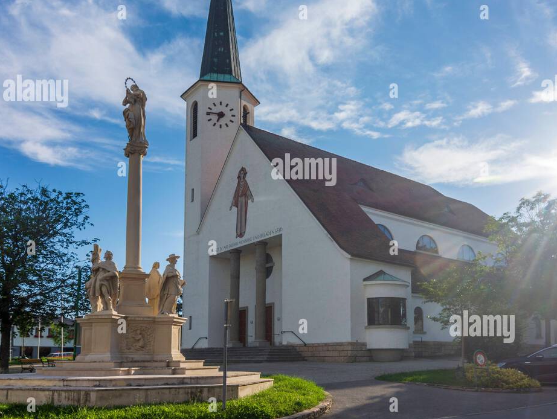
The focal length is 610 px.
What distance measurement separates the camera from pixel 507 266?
2511 centimetres

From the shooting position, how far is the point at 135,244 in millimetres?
15383

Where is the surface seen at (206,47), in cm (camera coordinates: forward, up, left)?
(4636, 1222, 539)

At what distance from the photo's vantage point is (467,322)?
2419 cm

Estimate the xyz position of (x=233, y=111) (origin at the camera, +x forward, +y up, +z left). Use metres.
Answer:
(44.45, 7.07, 3.25)

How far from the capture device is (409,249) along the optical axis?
137ft

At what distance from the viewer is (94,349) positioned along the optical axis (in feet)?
46.1

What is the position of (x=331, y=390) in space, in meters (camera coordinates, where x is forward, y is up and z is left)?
(17.39, -5.12, -1.52)

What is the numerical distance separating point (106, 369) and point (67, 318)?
61.2 ft

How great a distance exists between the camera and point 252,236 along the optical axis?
125 ft

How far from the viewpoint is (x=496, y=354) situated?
25.5 meters

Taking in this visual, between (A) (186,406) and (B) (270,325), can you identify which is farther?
(B) (270,325)

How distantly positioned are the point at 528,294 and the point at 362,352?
9.50 metres

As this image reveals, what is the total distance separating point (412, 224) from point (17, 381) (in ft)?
108

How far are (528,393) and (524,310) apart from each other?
28.3ft

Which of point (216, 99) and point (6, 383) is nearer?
point (6, 383)

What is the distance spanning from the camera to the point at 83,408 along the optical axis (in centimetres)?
1099

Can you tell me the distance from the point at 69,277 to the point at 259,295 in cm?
1226

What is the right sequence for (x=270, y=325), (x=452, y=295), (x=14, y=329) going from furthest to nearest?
(x=14, y=329) → (x=270, y=325) → (x=452, y=295)

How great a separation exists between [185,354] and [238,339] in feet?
13.0

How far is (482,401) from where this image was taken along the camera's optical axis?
48.2ft

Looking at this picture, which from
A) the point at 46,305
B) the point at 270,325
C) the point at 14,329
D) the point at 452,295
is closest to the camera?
the point at 452,295

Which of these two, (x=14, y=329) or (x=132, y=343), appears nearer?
(x=132, y=343)
